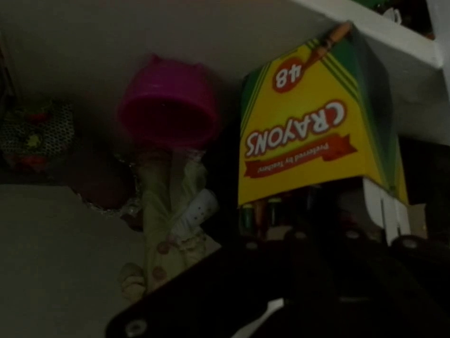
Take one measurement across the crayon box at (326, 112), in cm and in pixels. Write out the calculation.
True size ≈ 8.1 cm
Opposite edges: (241, 114), (391, 112)
Size in the image = √((391 - 241)² + (114 - 112)²) = 150 px
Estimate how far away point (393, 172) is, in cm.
16.7
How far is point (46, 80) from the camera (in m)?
0.221
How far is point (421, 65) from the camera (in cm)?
20.2
